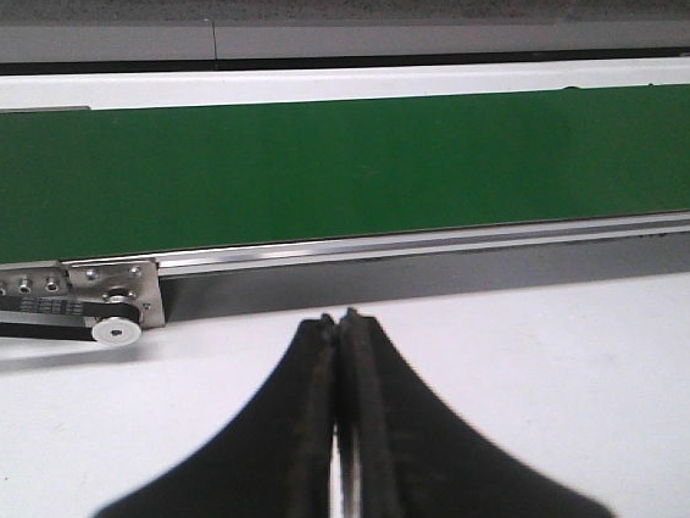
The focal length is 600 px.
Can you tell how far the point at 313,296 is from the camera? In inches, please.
17.1 inches
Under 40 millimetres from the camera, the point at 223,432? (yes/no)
no
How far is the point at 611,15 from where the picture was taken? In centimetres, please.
64.1 centimetres
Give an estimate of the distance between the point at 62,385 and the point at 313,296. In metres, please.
0.171 metres
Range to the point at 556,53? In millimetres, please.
675 millimetres
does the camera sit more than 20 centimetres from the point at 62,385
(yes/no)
yes
